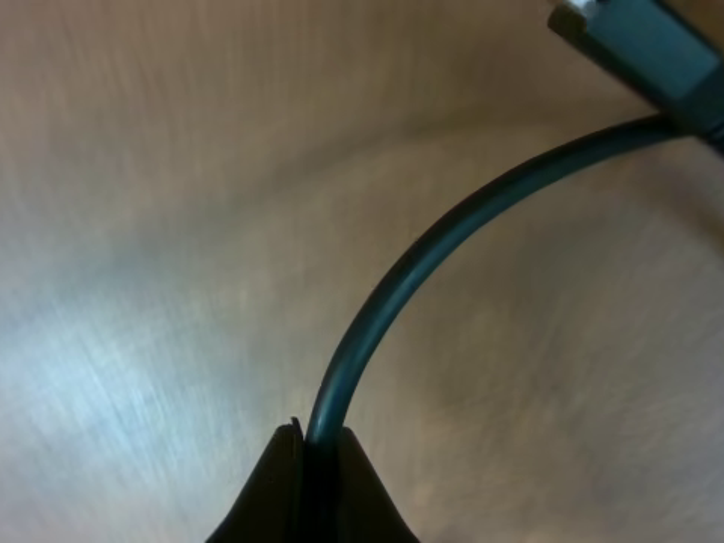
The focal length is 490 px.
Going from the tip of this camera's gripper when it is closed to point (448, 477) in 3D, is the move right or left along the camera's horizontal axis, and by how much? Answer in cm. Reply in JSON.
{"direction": "right", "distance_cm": 3.1}

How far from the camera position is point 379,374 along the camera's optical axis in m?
0.128

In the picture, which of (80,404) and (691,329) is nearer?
(691,329)

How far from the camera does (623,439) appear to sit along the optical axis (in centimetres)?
12.1

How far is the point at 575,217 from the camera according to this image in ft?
0.398

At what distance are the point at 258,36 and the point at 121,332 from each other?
93 mm

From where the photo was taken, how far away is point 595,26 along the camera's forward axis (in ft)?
0.309

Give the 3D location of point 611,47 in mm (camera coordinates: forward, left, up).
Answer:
(95, -46, 42)

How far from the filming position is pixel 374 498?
0.065m

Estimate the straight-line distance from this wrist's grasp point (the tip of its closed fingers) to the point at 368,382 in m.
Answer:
0.036

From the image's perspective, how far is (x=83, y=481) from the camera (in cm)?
14.1

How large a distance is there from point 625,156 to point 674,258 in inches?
1.03

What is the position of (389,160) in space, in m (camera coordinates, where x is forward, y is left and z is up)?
(0.127, -0.007, 0.028)

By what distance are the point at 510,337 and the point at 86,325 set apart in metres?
0.120

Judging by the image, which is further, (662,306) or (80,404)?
(80,404)

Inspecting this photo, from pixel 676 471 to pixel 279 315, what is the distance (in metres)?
0.101

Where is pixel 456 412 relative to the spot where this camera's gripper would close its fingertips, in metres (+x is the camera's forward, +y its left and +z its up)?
(0.031, -0.032, -0.001)

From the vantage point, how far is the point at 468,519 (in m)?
0.126

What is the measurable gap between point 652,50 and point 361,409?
100 mm

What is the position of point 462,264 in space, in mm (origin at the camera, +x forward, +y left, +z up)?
(125, -25, 2)

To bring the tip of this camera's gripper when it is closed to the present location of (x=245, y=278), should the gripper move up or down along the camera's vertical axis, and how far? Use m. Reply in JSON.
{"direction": "up", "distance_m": 0.033}

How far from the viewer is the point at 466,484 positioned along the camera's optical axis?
0.126 m

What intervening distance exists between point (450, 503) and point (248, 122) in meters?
0.113

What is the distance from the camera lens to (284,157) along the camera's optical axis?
13.0cm
